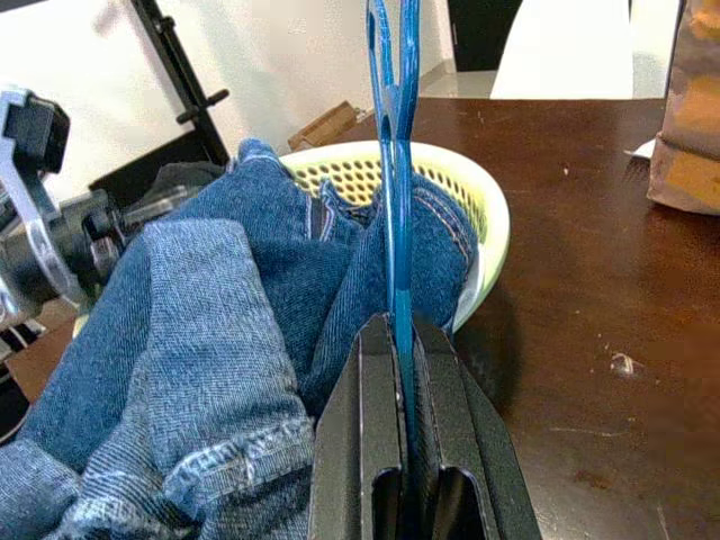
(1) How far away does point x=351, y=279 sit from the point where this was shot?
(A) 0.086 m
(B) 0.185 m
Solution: (B) 0.185 m
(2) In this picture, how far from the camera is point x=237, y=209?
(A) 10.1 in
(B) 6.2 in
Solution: (A) 10.1 in
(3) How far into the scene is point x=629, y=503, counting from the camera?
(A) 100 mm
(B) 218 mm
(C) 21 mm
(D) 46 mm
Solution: (B) 218 mm
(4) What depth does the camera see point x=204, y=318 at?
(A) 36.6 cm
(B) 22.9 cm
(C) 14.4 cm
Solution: (C) 14.4 cm
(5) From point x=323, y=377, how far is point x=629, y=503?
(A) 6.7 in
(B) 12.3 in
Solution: (A) 6.7 in
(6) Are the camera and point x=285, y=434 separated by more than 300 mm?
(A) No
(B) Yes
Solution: (A) No
